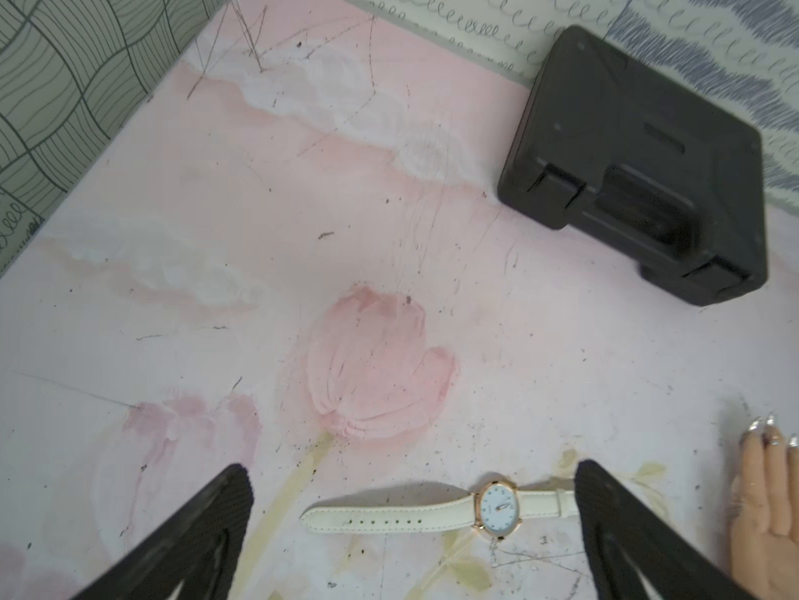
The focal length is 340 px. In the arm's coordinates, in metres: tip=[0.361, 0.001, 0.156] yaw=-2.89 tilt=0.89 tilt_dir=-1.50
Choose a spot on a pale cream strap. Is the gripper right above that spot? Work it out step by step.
Pale cream strap: at (454, 515)
Where the gripper would land: (366, 462)
Gap right in the image ≈ 0.060 m
Gap up in the image ≈ -0.032 m
Image right, in the arm's axes = (cos(yaw), sin(yaw)) = (cos(-2.89), sin(-2.89)) = (-0.969, -0.249)
Image up, in the arm's axes = (-sin(yaw), cos(yaw)) = (0.249, -0.969)
Move = gap right × image right + gap up × image up = 0.060 × (-0.969, -0.249) + (-0.032) × (0.249, -0.969) = (-0.066, 0.016) m
New position = tip + move = (0.361, 0.001) + (-0.066, 0.016) = (0.295, 0.017) m
Distance to move = √((-0.066)² + 0.016²) = 0.068 m
Lined up (within 0.02 m)? 0.068 ≥ 0.02, so no
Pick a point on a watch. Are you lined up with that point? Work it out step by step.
Watch: at (494, 509)
Where the gripper would land: (366, 462)
Gap right in the image ≈ 0.090 m
Gap up in the image ≈ -0.029 m
Image right, in the arm's axes = (cos(yaw), sin(yaw)) = (cos(-2.89), sin(-2.89)) = (-0.969, -0.249)
Image up, in the arm's axes = (-sin(yaw), cos(yaw)) = (0.249, -0.969)
Move = gap right × image right + gap up × image up = 0.090 × (-0.969, -0.249) + (-0.029) × (0.249, -0.969) = (-0.094, 0.006) m
New position = tip + move = (0.361, 0.001) + (-0.094, 0.006) = (0.267, 0.007) m
Distance to move = √((-0.094)² + 0.006²) = 0.094 m
Lined up (within 0.02 m)? 0.094 ≥ 0.02, so no
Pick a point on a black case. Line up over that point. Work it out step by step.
Black case: at (630, 161)
Where the gripper would land: (366, 462)
Gap right in the image ≈ 0.205 m
Gap up in the image ≈ 0.214 m
Image right, in the arm's axes = (cos(yaw), sin(yaw)) = (cos(-2.89), sin(-2.89)) = (-0.969, -0.249)
Image up, in the arm's axes = (-sin(yaw), cos(yaw)) = (0.249, -0.969)
Move = gap right × image right + gap up × image up = 0.205 × (-0.969, -0.249) + 0.214 × (0.249, -0.969) = (-0.145, -0.258) m
New position = tip + move = (0.361, 0.001) + (-0.145, -0.258) = (0.216, -0.257) m
Distance to move = √((-0.145)² + (-0.258)²) = 0.296 m
Already lined up (within 0.02 m)? 0.296 ≥ 0.02, so no
